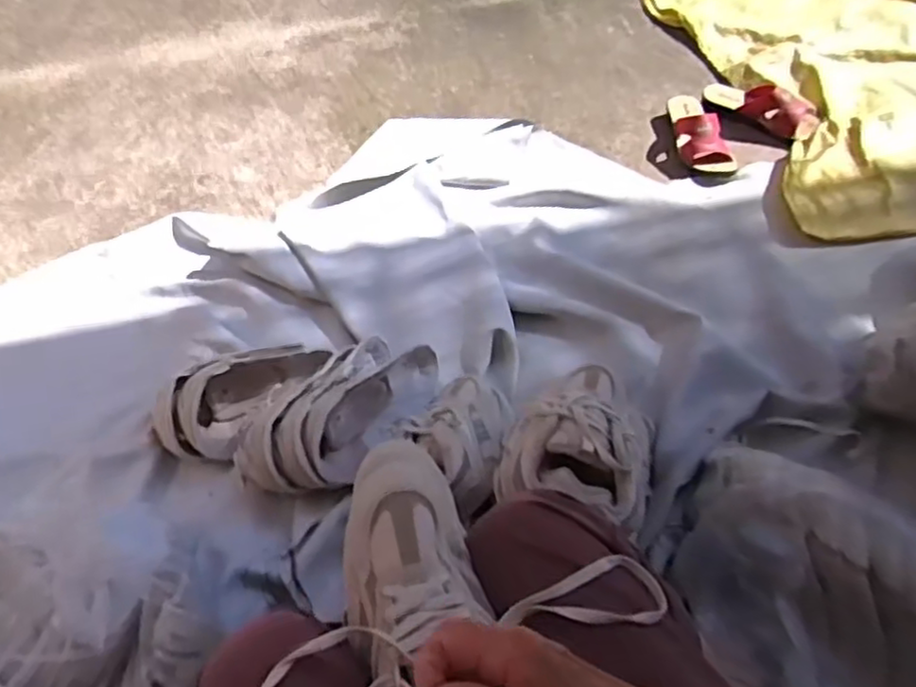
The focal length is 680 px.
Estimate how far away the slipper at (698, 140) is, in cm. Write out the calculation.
Edges: (680, 95), (714, 175)
Physical span across the line of sight ≈ 17.4 cm
Apparent span = √((714 - 680)² + (175 - 95)²) = 87 px
Distance from the camera = focal length × physical span / apparent span = 680 × 17.4 / 87 = 136.0 cm
